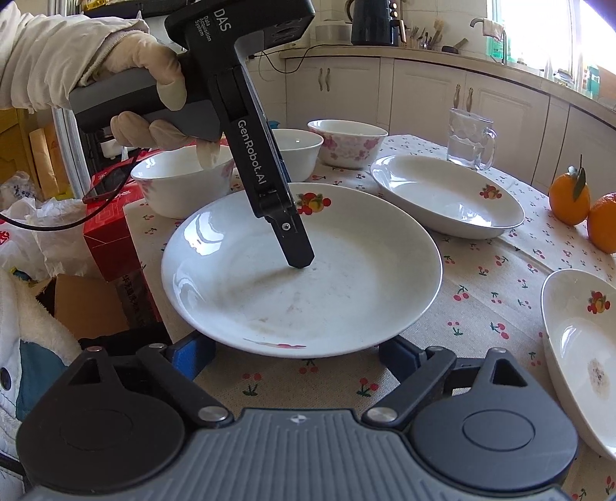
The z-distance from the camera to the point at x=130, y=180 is 45.4 cm.
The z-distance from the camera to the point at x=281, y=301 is 16.2 cm.
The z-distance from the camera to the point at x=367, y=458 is 4.4 cm.
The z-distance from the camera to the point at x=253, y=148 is 13.3 cm.
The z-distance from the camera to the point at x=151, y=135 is 16.5 cm.
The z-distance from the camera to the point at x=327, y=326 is 14.9 cm.
